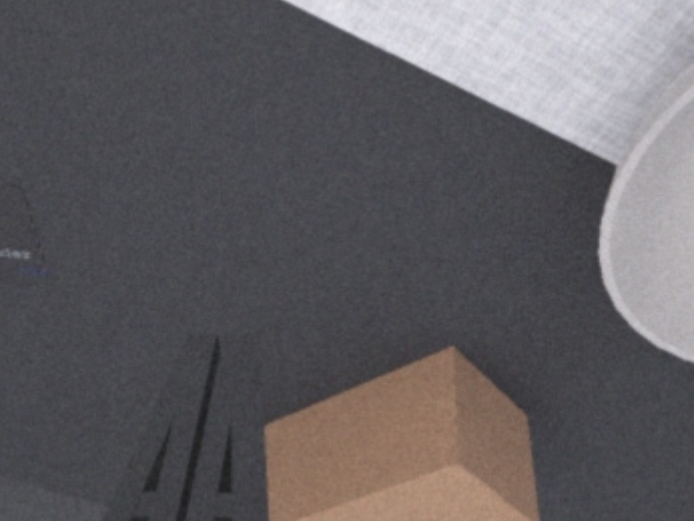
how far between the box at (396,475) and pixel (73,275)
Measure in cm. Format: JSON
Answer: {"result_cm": 15.2}
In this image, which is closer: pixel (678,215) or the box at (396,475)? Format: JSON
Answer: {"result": "pixel (678,215)"}
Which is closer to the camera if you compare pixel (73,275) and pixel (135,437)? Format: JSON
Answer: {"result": "pixel (73,275)"}
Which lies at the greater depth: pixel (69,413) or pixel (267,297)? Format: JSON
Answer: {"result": "pixel (69,413)"}
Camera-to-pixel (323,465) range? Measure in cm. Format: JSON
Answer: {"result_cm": 36.9}
